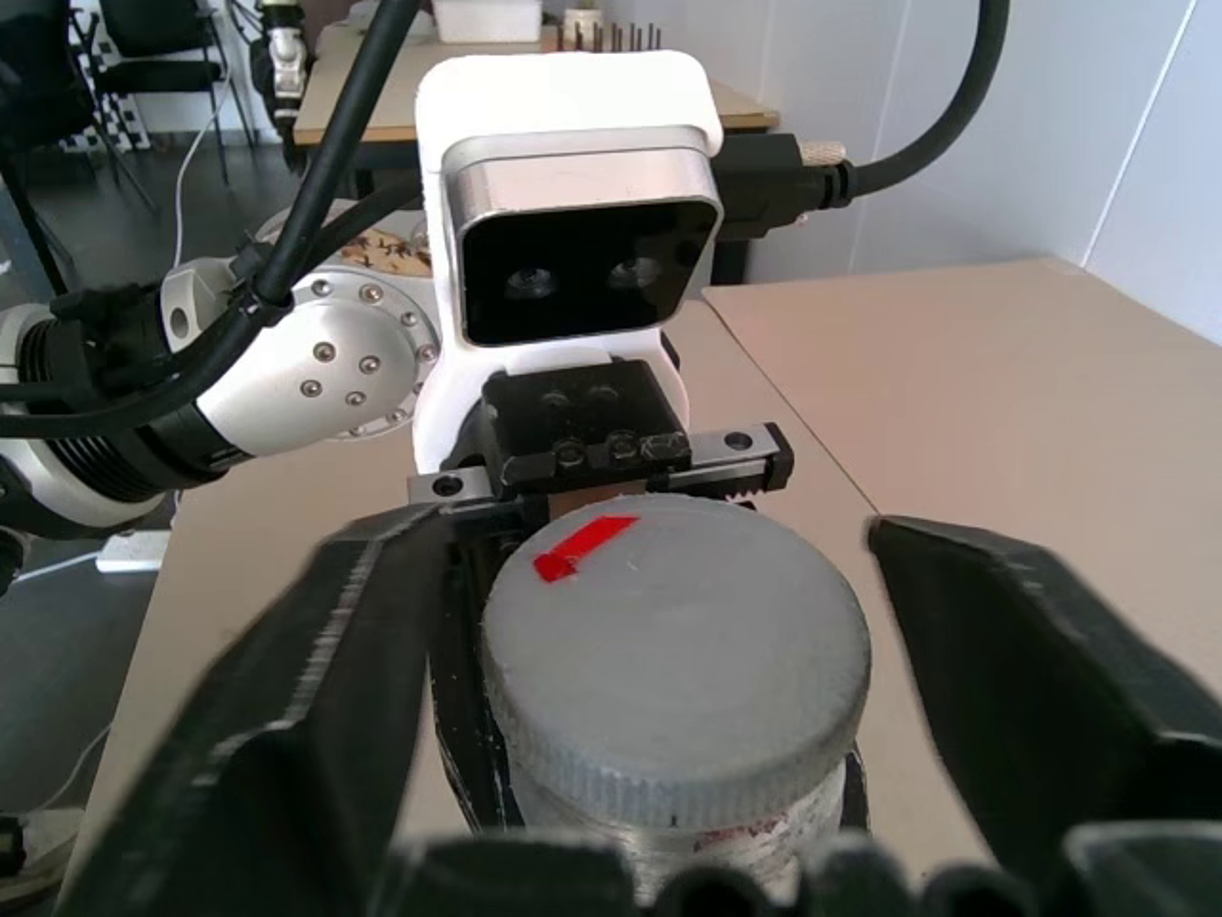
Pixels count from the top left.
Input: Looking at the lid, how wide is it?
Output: Looks like 44 mm.
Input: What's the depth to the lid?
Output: Its depth is about 87 mm.
